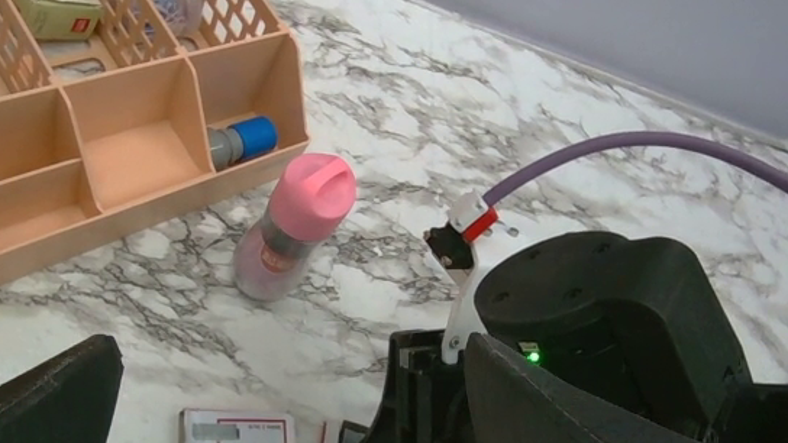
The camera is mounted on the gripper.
For the fingertips to be even with the pink-capped bottle, the arm must advance 15.7 centimetres.
I need to move sideways to line up with the pink-capped bottle, and the move is 0.2 centimetres right.
